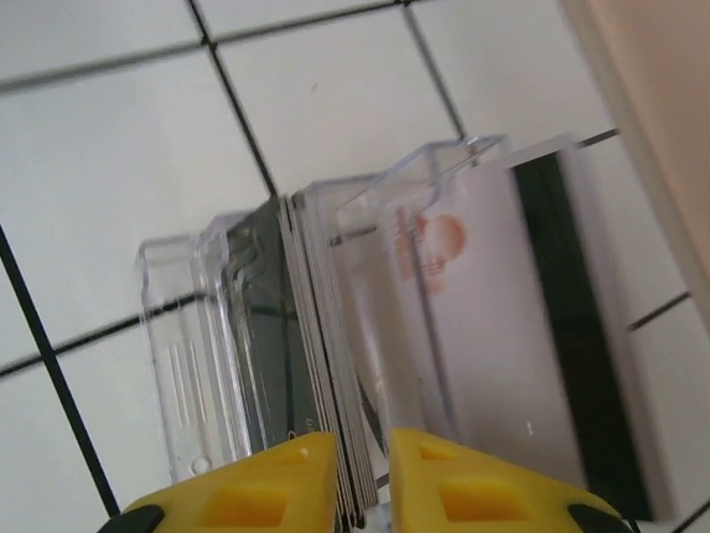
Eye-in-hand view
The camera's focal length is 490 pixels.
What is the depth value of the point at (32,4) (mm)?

191mm.

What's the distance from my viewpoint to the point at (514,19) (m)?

0.266m.

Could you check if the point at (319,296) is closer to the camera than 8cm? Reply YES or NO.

NO.

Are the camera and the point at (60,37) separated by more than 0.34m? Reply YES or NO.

NO.

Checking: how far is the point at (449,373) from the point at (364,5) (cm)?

19.0cm.

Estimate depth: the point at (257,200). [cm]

20.5cm.

